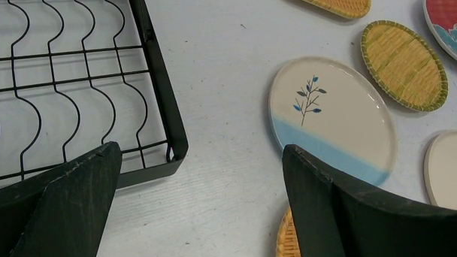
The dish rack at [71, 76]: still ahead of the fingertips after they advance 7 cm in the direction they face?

yep

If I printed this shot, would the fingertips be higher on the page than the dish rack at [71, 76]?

Nope.

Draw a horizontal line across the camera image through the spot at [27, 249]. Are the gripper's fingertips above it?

Yep.

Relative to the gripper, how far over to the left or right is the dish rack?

14.9 cm to the left.

